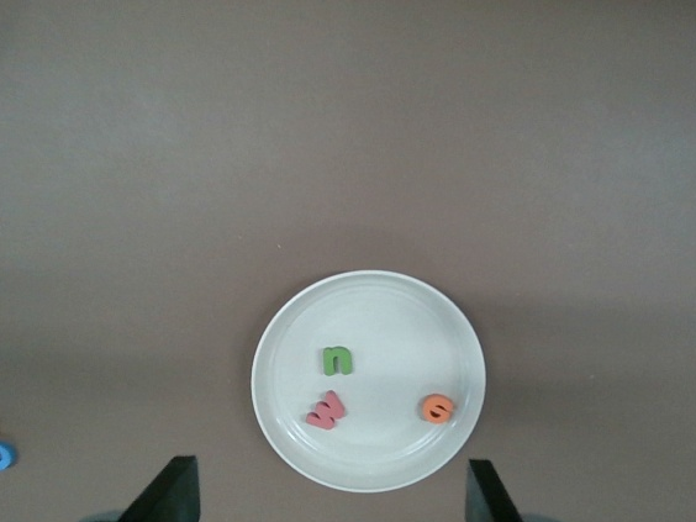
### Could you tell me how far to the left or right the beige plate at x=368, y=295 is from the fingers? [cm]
My estimate is 1.3 cm to the right.

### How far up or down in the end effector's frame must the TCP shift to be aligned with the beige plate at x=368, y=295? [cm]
The gripper should go 3.3 cm up.

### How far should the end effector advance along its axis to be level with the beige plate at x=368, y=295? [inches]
9.8 in or so.

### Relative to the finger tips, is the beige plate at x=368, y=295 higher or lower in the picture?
The beige plate at x=368, y=295 is higher in the picture.

